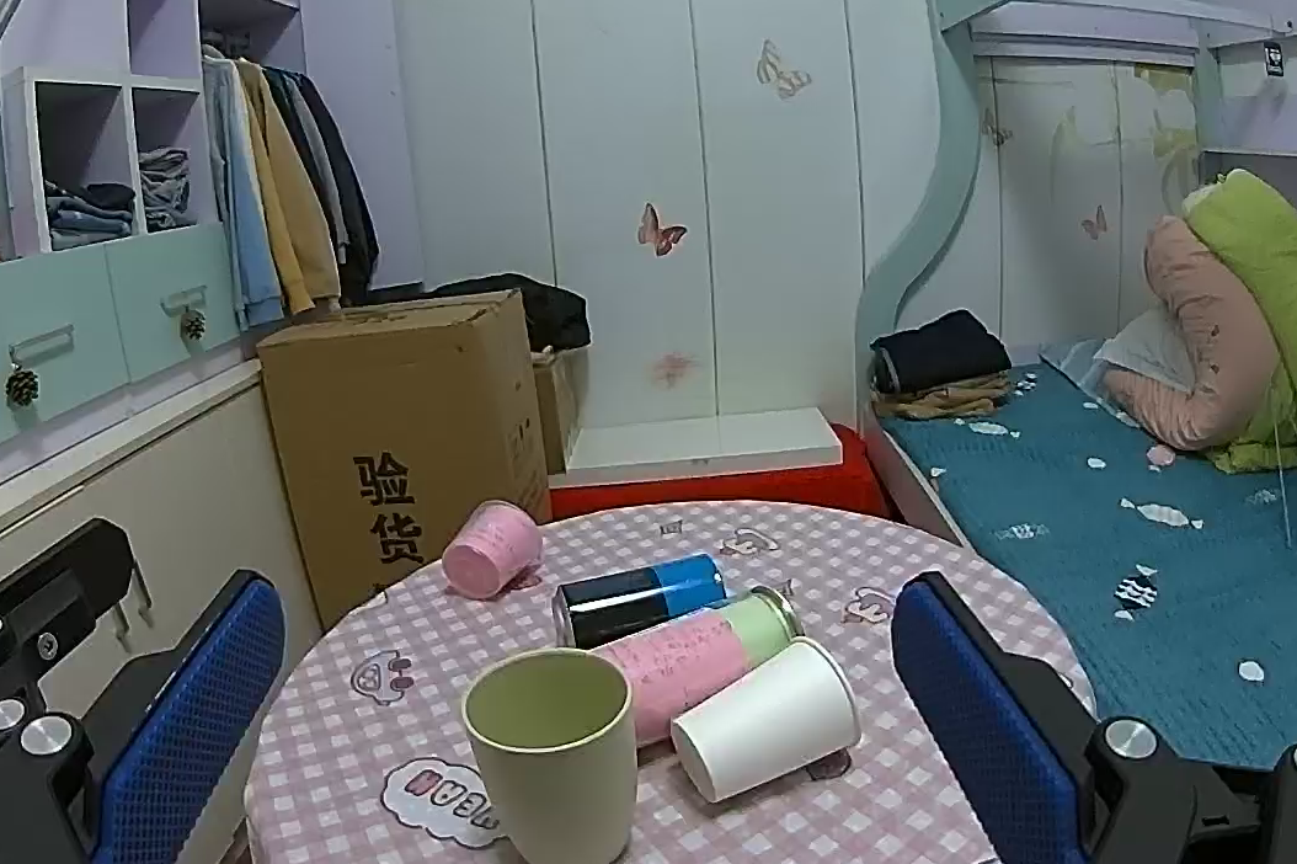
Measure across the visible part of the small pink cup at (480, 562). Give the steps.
Real size ≈ 8.8 cm
Edges: (454, 589), (528, 515)
Size in pixels = sqrt((528 - 454)^2 + (589 - 515)^2) = 105 px
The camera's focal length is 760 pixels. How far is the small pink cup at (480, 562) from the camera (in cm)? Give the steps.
Depth = focal length * real size / size in pixels = 760 * 8.8 / 105 = 63.7 cm
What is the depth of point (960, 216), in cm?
172.3
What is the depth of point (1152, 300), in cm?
170.1
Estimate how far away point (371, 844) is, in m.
0.34
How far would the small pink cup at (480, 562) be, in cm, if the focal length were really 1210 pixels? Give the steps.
Depth = focal length * real size / size in pixels = 1210 * 8.8 / 105 = 101.4 cm
